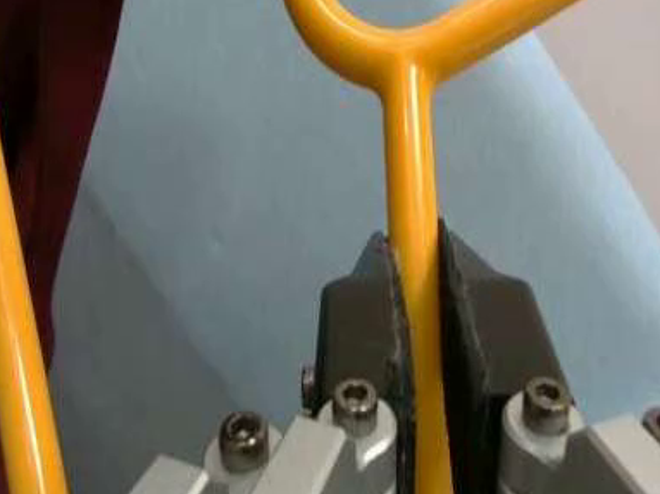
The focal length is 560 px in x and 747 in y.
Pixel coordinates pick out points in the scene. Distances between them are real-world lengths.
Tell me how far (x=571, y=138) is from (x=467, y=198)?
9.2 cm

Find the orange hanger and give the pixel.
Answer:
(400, 117)

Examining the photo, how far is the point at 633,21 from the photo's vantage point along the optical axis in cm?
52.0

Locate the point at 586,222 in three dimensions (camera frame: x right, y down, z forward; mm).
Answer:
(212, -15, 449)

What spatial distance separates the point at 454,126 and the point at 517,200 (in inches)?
2.79

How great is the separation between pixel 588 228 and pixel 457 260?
0.381 meters

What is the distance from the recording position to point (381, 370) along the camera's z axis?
0.095 meters

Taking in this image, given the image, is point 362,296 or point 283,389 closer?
point 362,296

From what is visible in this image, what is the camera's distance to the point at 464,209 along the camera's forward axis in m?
0.475

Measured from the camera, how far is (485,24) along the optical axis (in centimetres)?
12.5

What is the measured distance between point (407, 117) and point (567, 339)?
38.7 cm

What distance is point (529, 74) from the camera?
45.9cm

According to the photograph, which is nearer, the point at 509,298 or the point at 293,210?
the point at 509,298

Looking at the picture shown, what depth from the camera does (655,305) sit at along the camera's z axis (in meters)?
0.436

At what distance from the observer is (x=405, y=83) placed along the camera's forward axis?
12.8 cm

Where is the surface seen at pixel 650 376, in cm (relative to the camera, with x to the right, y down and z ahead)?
(26.2, 7.9, 43.6)

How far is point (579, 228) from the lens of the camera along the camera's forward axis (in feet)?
1.478
